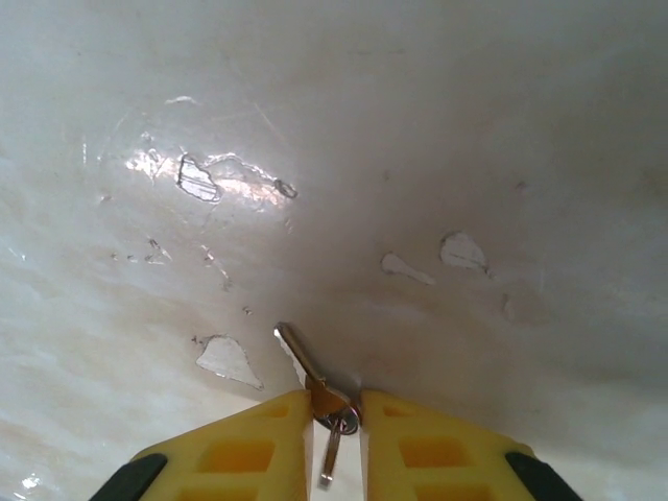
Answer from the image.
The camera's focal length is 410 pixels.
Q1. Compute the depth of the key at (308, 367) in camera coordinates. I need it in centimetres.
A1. Roughly 8.7 centimetres from the viewpoint.

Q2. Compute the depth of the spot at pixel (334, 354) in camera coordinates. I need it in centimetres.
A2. Roughly 8.4 centimetres from the viewpoint.

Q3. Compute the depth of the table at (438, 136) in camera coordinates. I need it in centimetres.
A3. Roughly 6.0 centimetres from the viewpoint.

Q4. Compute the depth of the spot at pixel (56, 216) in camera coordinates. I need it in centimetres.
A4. Roughly 8.0 centimetres from the viewpoint.

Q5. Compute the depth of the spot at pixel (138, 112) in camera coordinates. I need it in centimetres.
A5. Roughly 6.6 centimetres from the viewpoint.

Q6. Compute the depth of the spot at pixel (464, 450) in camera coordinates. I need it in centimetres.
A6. Roughly 6.8 centimetres from the viewpoint.

